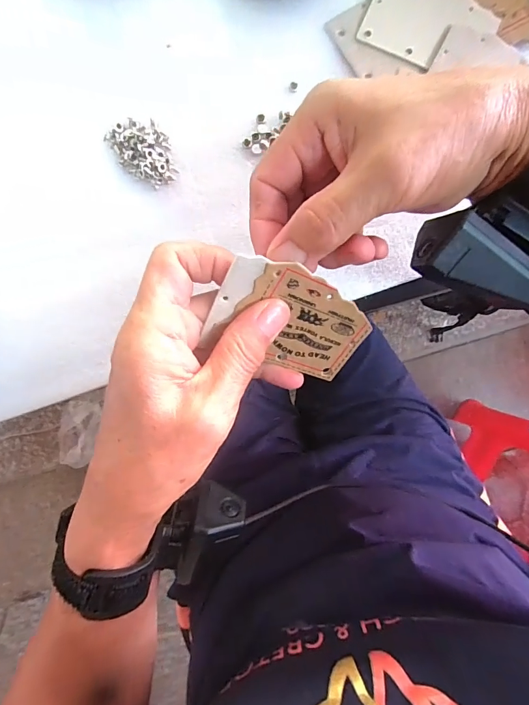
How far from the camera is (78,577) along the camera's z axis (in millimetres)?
178

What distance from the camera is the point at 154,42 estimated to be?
0.869 feet

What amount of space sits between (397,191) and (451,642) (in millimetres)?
225

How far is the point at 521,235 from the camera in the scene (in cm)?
18.0

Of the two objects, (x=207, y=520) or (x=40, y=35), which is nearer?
(x=207, y=520)

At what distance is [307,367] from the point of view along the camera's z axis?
0.698 feet

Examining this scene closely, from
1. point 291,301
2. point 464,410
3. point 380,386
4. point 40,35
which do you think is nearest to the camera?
point 291,301

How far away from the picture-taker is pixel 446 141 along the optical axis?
0.147 meters

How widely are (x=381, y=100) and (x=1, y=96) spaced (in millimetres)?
223

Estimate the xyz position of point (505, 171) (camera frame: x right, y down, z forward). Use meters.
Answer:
(0.107, -0.080, 0.168)

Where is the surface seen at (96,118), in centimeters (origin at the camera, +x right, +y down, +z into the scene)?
(-11.2, -15.6, 25.2)

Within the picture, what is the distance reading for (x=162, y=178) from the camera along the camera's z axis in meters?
0.254

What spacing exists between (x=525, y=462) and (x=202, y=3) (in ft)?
3.862

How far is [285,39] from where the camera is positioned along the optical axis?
0.266m

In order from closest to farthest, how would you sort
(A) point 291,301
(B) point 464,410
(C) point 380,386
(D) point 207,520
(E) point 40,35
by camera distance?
1. (A) point 291,301
2. (D) point 207,520
3. (E) point 40,35
4. (C) point 380,386
5. (B) point 464,410

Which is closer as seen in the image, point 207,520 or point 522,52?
point 207,520

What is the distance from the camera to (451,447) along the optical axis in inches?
17.73

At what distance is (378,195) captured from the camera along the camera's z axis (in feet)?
0.500

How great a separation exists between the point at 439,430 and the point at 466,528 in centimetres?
14.6

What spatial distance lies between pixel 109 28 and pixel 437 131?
25.2cm

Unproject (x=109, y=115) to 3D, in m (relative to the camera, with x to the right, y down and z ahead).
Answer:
(-0.104, -0.159, 0.255)

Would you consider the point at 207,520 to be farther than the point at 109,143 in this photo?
No

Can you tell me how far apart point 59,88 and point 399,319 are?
3.030 feet
